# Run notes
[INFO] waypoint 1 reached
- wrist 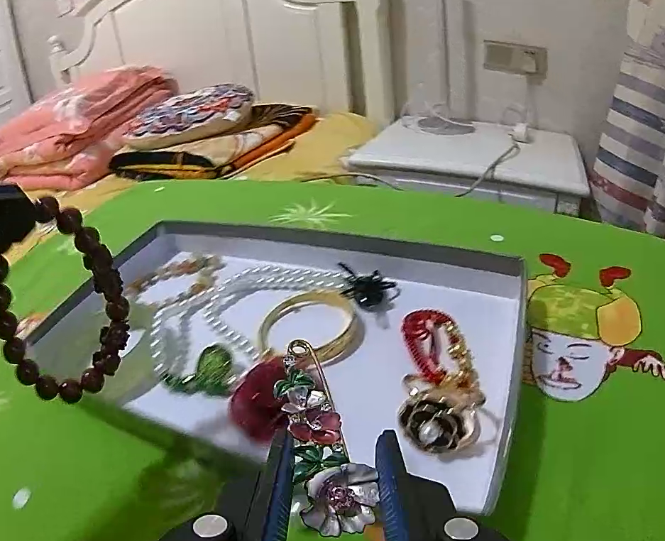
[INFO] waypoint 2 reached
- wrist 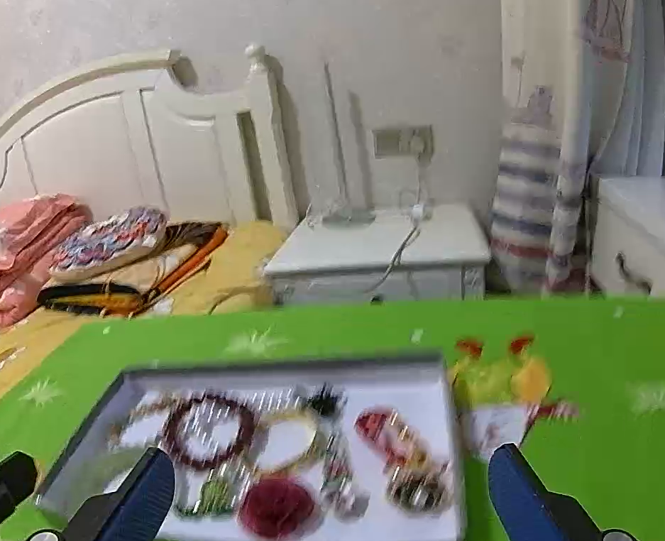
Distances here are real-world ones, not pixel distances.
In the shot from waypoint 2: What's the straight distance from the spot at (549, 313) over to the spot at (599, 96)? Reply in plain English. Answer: Straight-line distance, the spot at (549, 313) to the spot at (599, 96): 48.5 cm.
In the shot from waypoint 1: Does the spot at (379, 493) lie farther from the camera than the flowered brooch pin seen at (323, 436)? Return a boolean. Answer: false
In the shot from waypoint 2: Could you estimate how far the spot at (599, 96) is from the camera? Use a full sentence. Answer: The picture puts the spot at (599, 96) at a depth of 62.4 cm.
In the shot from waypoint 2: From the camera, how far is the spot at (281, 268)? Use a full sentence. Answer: In camera coordinates, the spot at (281, 268) has a depth of 103.6 cm.
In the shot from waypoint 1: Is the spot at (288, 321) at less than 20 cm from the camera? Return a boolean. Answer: false
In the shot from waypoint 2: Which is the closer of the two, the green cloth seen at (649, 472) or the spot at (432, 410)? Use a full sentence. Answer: Between the spot at (432, 410) and the green cloth seen at (649, 472), the nearer to the camera turns out to be the green cloth seen at (649, 472).
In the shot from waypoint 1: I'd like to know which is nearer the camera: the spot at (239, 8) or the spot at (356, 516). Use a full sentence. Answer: Comparing how far the spot at (239, 8) and the spot at (356, 516) are from the camera, the nearer is the spot at (356, 516).
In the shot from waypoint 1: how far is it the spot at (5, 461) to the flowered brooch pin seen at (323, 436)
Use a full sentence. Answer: Going straight from the spot at (5, 461) to the flowered brooch pin seen at (323, 436) covers 22.6 cm.
